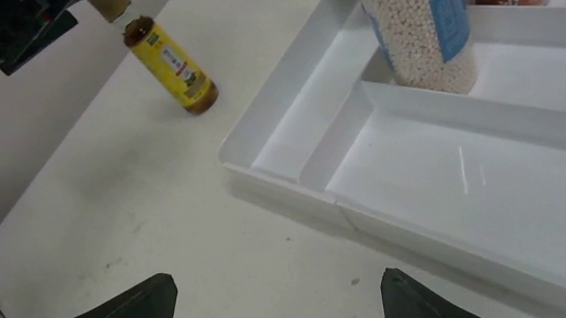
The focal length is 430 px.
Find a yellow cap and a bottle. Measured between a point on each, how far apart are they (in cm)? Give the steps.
Yellow cap: at (111, 1), depth ≈ 37.8 cm
Bottle: at (148, 40), depth ≈ 40.8 cm
Gap in the image plane ≈ 3.3 cm
Depth gap = 40.8 - 37.8 = 3.0 cm
Straight-line distance = sqrt(gap in the image plane^2 + depth gap^2) = sqrt(3.3^2 + 3.0^2) = 4.5 cm
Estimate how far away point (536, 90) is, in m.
0.294
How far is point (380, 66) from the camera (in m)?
0.339
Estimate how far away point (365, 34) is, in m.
0.409
